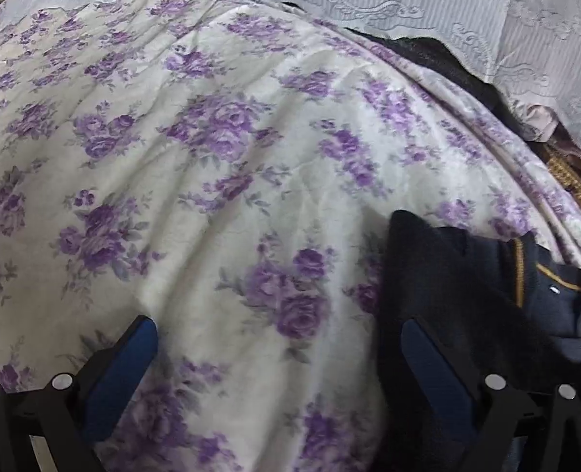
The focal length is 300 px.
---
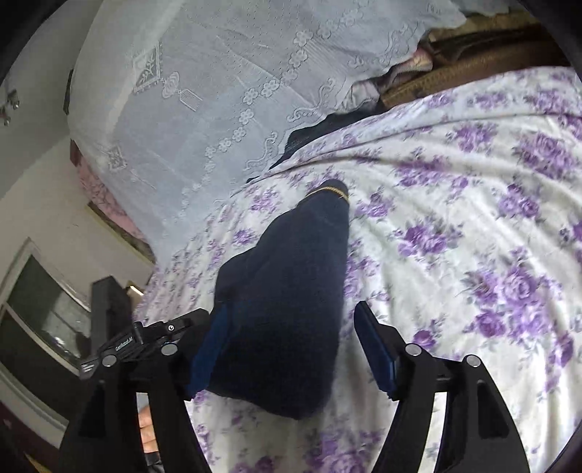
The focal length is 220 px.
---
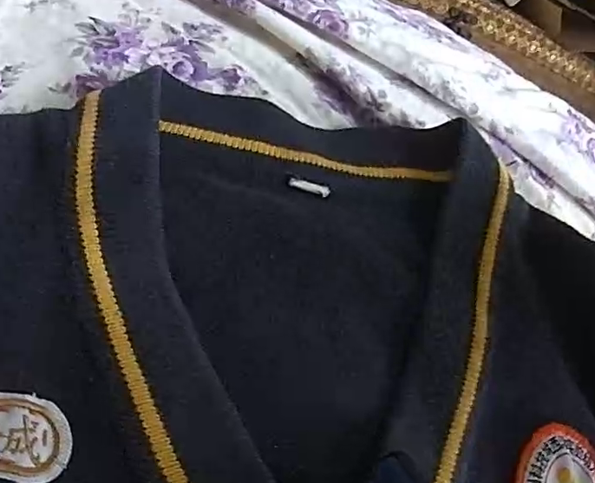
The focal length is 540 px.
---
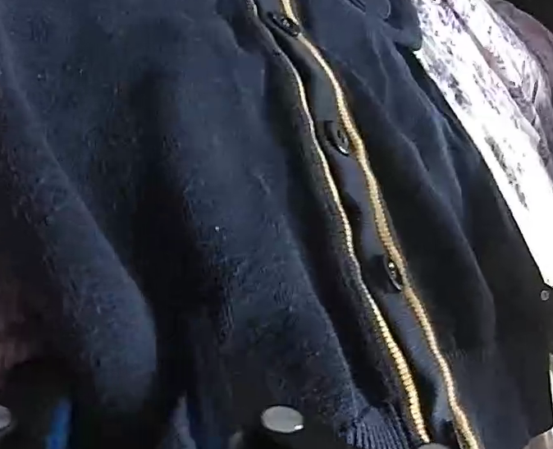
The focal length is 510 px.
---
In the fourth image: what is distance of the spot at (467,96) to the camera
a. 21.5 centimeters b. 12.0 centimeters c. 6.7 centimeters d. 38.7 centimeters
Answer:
d
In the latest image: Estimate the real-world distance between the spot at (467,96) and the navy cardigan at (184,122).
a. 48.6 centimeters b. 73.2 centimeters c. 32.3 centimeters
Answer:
c
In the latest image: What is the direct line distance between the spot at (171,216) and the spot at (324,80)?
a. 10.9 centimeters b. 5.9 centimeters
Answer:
a
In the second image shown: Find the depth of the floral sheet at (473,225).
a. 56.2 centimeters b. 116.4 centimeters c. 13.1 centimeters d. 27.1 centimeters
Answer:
c
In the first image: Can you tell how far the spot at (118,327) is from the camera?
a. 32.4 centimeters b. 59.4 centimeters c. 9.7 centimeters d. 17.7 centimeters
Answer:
c
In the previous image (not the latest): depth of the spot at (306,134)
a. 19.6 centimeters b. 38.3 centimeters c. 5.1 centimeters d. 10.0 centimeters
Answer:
a
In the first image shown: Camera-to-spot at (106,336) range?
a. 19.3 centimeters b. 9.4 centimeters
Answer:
b
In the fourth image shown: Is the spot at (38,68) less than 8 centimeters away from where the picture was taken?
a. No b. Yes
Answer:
a
